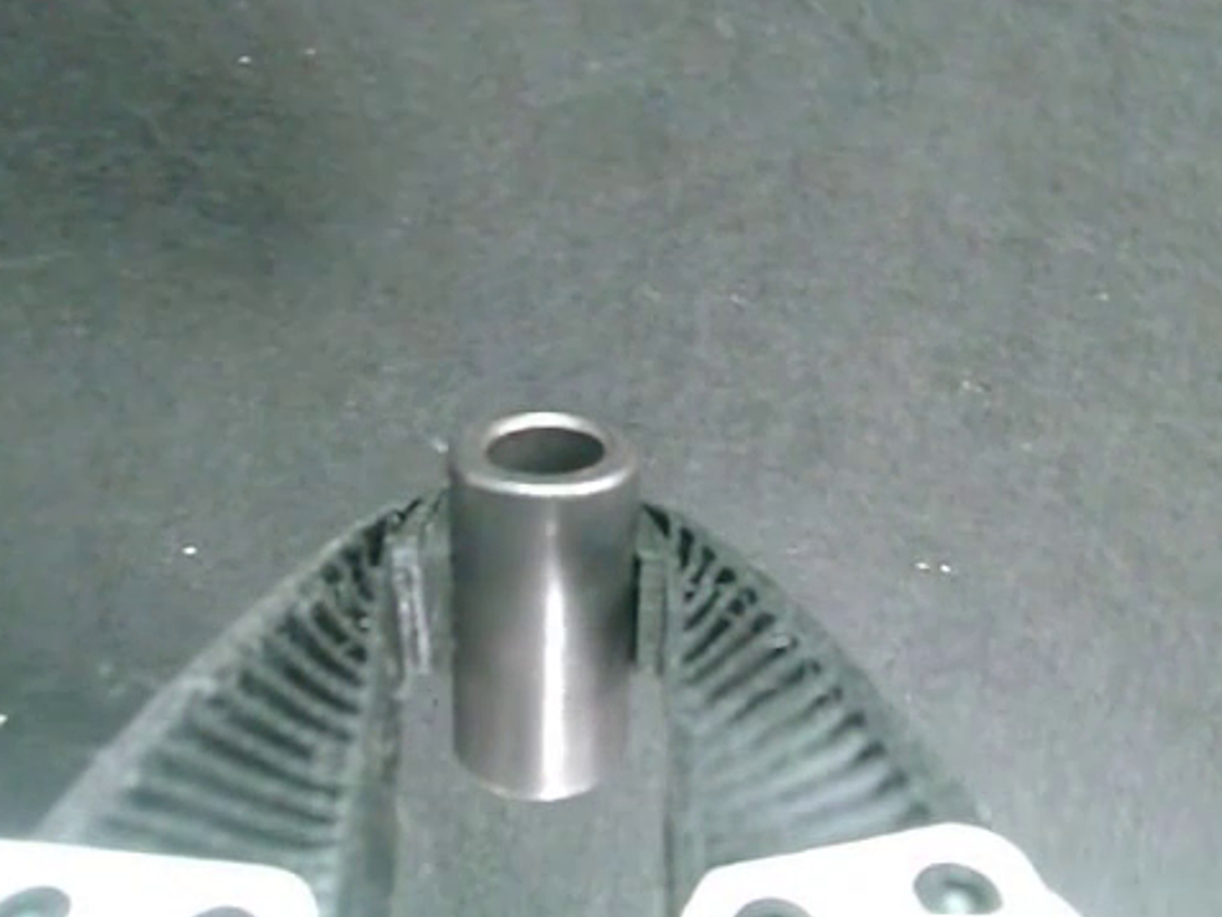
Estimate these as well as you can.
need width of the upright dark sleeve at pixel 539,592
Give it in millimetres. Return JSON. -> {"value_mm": 20}
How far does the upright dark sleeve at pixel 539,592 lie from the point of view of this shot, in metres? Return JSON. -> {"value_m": 0.119}
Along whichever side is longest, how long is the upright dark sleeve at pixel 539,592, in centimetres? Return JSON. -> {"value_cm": 4.3}
